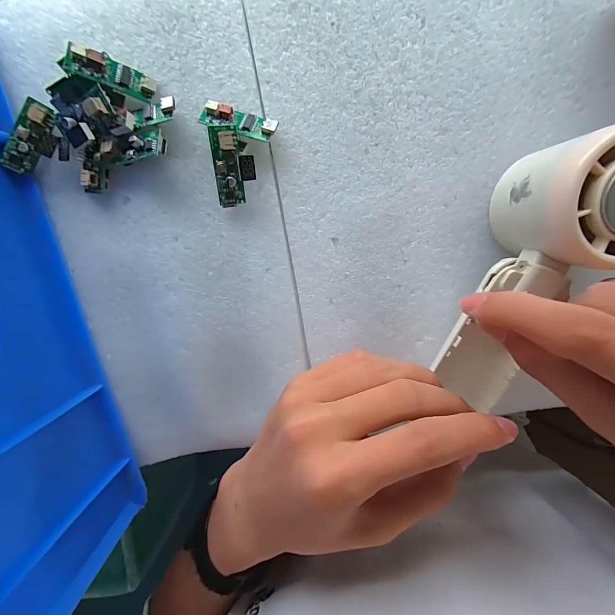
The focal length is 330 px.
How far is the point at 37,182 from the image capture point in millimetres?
183

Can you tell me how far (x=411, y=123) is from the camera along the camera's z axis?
0.176 metres

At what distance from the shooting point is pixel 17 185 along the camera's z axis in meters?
0.179

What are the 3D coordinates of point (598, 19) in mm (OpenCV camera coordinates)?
(148, -147, 168)

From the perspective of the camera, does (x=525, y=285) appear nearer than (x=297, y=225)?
Yes

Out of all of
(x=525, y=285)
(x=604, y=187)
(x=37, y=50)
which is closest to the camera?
(x=604, y=187)

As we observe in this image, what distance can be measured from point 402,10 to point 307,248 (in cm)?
12.9

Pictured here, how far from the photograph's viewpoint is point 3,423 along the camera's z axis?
5.75 inches

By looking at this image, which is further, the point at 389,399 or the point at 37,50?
the point at 37,50

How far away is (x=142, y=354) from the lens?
0.202m

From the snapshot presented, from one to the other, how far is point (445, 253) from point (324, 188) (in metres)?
0.077

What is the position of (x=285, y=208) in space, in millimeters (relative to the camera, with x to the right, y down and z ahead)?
(-12, -55, 183)

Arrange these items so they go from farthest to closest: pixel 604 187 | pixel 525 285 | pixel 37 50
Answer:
pixel 37 50 → pixel 525 285 → pixel 604 187

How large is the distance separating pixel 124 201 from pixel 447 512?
0.277 meters

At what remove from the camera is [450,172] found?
178 millimetres

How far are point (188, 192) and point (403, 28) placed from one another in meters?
0.141

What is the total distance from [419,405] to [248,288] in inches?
4.38

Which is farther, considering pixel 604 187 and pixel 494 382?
pixel 494 382

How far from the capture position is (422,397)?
14.6 cm

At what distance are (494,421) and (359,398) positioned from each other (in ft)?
0.190

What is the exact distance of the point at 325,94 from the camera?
17.3 centimetres

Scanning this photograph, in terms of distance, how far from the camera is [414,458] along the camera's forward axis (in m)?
0.127

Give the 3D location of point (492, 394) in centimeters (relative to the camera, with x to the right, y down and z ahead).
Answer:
(10.4, 4.9, 18.5)
